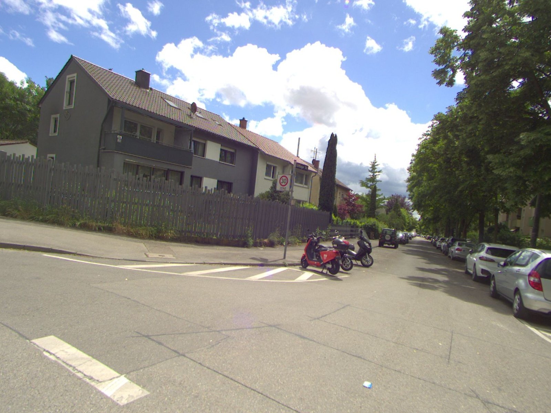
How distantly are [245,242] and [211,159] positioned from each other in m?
13.7

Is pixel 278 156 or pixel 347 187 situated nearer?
pixel 278 156

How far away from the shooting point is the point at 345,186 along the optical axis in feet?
199

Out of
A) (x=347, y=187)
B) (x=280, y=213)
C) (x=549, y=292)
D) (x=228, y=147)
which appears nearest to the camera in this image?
(x=549, y=292)

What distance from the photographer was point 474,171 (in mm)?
21457

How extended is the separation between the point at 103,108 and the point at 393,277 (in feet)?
58.5

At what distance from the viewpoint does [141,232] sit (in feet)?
36.8

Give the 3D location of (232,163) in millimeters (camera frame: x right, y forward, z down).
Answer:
(-3553, 28190, -3373)

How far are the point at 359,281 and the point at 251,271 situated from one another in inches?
125

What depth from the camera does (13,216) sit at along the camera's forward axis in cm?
1055

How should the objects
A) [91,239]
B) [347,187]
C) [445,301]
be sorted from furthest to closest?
[347,187], [91,239], [445,301]

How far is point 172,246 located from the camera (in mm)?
10741

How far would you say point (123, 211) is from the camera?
1126 cm

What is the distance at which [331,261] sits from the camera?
1037cm

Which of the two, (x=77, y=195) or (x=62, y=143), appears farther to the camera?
(x=62, y=143)

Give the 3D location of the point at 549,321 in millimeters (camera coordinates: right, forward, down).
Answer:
(6248, 7651, 2537)

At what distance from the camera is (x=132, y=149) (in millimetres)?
19406

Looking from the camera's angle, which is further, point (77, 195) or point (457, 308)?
point (77, 195)

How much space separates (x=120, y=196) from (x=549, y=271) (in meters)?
11.9

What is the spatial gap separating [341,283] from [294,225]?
9.26 metres

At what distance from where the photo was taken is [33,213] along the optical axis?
35.1 ft

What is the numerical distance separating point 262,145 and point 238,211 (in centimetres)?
1914

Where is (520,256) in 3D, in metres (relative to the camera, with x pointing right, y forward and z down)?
(6.35, 8.73, 1.26)
